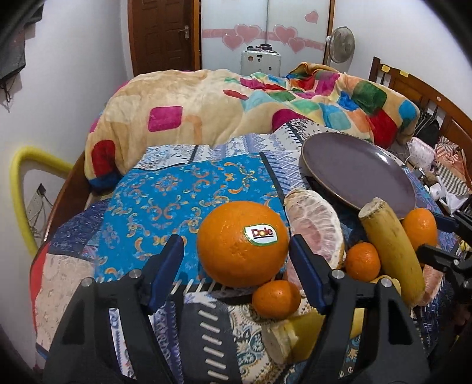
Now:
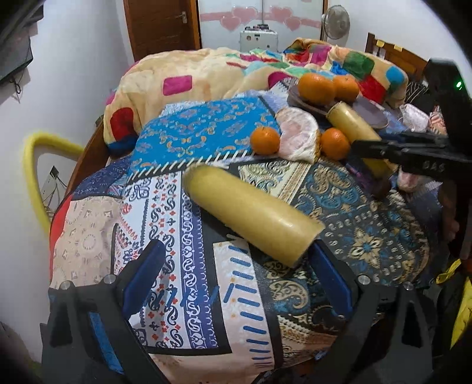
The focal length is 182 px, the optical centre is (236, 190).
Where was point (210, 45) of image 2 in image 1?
[210, 64]
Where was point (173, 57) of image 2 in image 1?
[166, 80]
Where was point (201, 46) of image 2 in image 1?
[200, 65]
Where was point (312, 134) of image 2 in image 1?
[335, 255]
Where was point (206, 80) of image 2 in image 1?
[198, 116]
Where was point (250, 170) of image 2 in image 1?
[243, 313]
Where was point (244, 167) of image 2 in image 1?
[237, 309]
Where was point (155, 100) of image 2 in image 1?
[139, 136]
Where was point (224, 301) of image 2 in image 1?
out of view
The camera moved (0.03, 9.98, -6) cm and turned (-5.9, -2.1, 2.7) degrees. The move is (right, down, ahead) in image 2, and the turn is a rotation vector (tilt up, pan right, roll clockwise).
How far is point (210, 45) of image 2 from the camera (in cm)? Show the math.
In image 1: (210, 64)
Lens distortion: too large to triangulate
Estimated depth ≈ 148.7 cm
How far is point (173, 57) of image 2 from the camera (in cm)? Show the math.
In image 1: (166, 80)
Lens distortion: too large to triangulate
Estimated depth ≈ 54.4 cm
